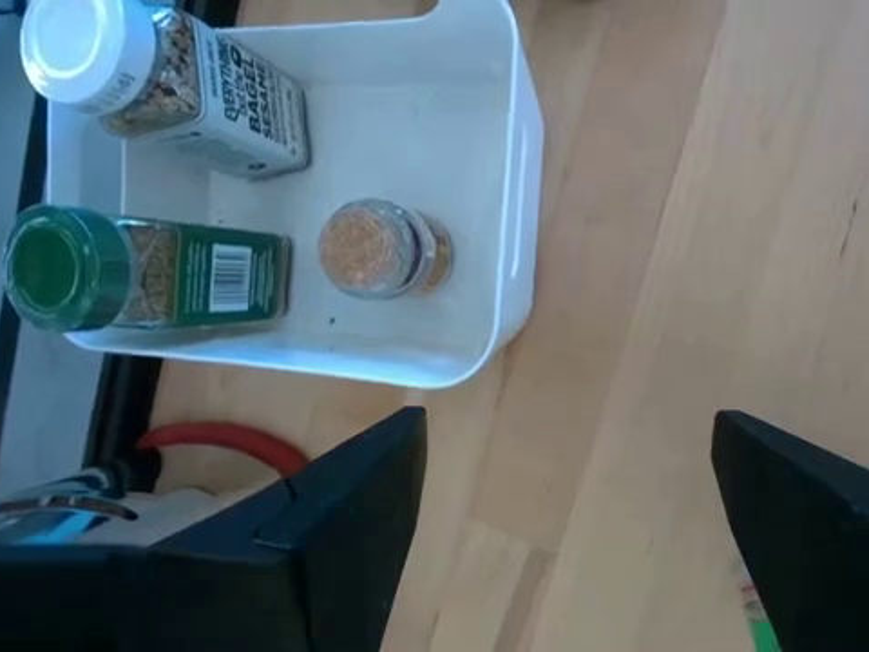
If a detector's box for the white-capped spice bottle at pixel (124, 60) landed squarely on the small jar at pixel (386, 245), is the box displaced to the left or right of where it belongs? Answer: right
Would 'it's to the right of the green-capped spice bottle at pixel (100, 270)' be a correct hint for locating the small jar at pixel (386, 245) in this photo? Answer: yes
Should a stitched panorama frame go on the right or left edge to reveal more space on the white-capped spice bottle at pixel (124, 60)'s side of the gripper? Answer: left
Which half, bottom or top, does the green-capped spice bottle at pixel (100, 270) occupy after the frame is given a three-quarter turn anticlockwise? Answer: top
